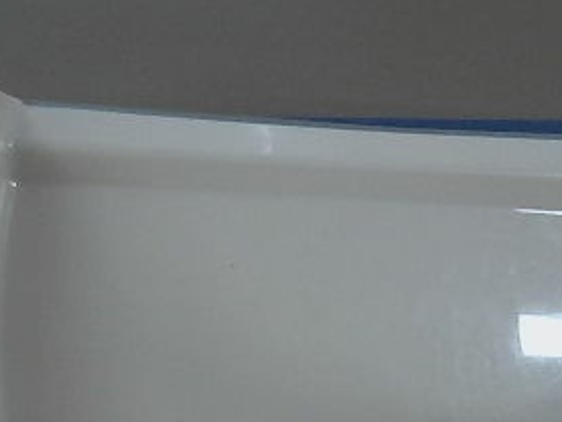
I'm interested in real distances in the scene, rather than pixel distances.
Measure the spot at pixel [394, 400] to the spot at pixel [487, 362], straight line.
2.8 centimetres
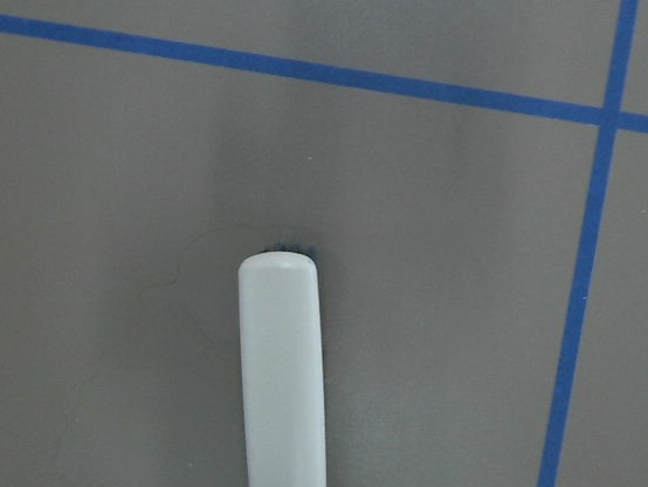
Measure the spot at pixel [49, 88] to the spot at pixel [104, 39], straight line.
4.2 centimetres
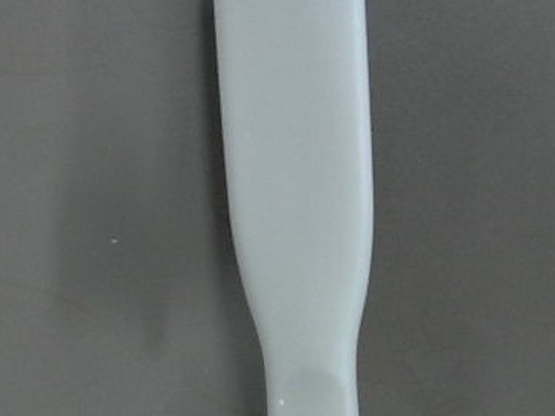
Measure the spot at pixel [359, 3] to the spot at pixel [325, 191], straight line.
5.1 centimetres
